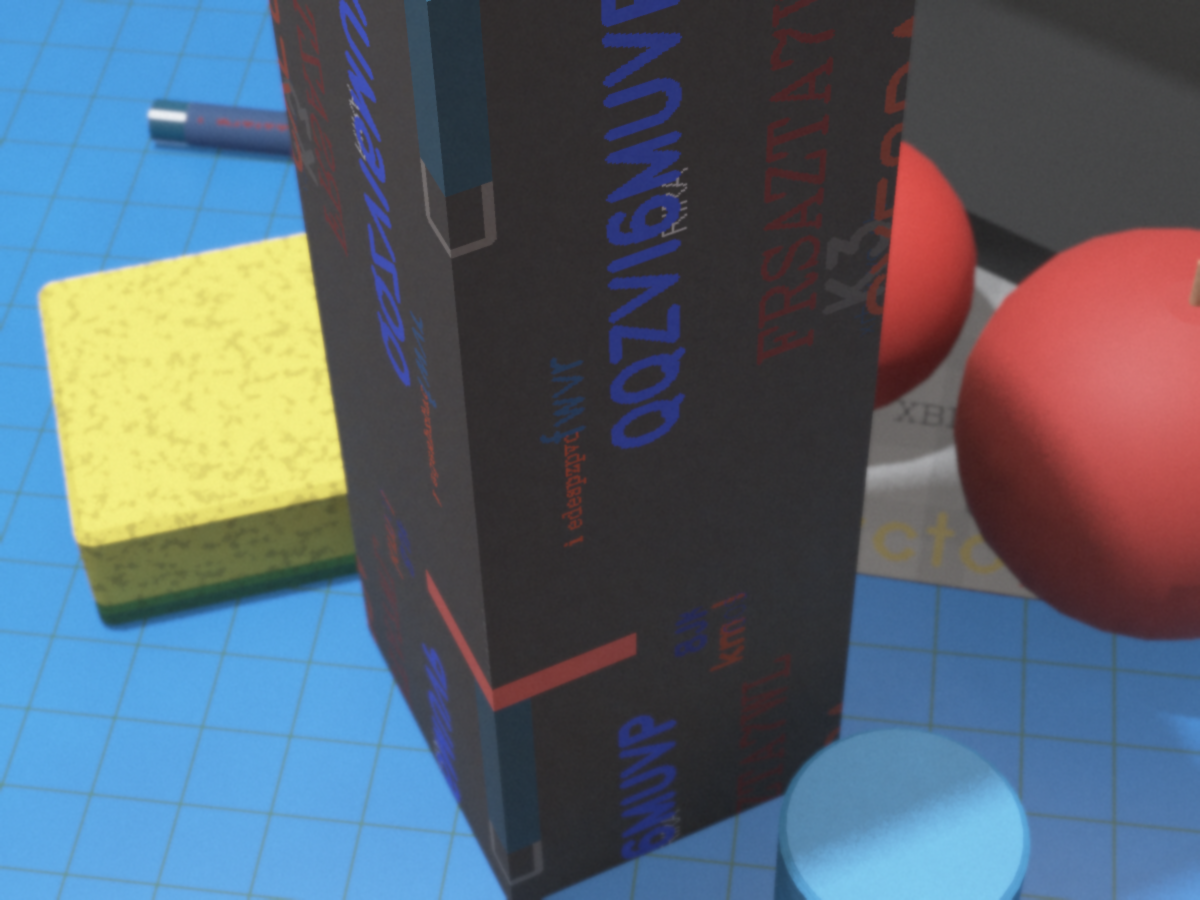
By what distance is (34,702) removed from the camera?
1.560 ft

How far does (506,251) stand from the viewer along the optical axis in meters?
0.316

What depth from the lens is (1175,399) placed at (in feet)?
1.404

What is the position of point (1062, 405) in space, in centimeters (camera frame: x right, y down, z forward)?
(8.3, -0.8, 43.6)

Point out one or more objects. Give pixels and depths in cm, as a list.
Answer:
- battery (219, 127): 56.8 cm

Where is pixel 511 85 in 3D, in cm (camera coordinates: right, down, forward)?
(-1.1, -4.4, 29.5)

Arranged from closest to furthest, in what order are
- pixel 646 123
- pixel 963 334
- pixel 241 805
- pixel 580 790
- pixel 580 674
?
pixel 646 123 < pixel 580 674 < pixel 580 790 < pixel 241 805 < pixel 963 334

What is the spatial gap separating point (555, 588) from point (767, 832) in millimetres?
101

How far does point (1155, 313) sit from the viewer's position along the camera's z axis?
0.436 metres

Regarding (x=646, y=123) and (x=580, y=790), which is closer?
(x=646, y=123)

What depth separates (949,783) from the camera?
40.5 centimetres

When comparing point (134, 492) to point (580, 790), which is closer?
point (580, 790)

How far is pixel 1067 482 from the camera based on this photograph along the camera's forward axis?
43.5cm

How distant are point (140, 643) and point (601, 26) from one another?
229 millimetres

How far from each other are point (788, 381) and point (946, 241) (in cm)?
13.2

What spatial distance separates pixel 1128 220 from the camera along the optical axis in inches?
20.96

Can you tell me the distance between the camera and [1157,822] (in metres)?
0.453

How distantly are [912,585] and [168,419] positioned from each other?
15.3 centimetres
